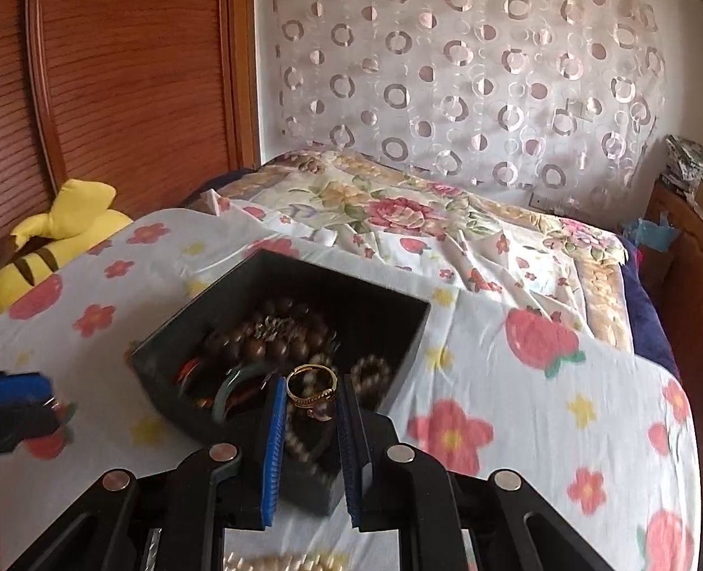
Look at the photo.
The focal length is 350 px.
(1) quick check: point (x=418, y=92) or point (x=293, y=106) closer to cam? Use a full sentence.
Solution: Of point (x=418, y=92) and point (x=293, y=106), nearest the camera position is point (x=418, y=92).
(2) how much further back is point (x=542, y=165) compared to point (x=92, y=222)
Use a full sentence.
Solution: Taking point (x=92, y=222) as the reference, point (x=542, y=165) is farther away by 111.2 cm.
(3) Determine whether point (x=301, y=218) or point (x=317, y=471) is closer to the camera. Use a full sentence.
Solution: Depth-wise, of point (x=301, y=218) and point (x=317, y=471), the nearer is point (x=317, y=471).
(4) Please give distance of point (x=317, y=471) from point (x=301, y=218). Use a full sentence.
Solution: A string stretched from point (x=317, y=471) to point (x=301, y=218) would measure 89.5 cm.
